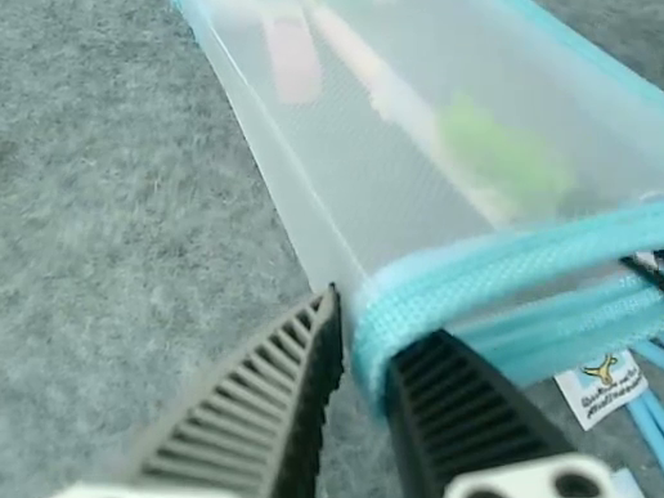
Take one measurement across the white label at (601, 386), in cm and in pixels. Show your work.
Actual size ≈ 2.5 cm
Opposite edges: (568, 405), (639, 366)
Size in the image = √((639 - 568)² + (405 - 366)²) = 81 px
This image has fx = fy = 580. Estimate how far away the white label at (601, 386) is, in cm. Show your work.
Distance = focal length · actual size / size in the image = 580 · 2.5 / 81 = 17.9 cm
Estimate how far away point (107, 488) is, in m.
0.074
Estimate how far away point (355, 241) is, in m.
0.157
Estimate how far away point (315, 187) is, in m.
0.169
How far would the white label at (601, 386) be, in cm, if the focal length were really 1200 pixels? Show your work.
Distance = focal length · actual size / size in the image = 1200 · 2.5 / 81 = 37.0 cm
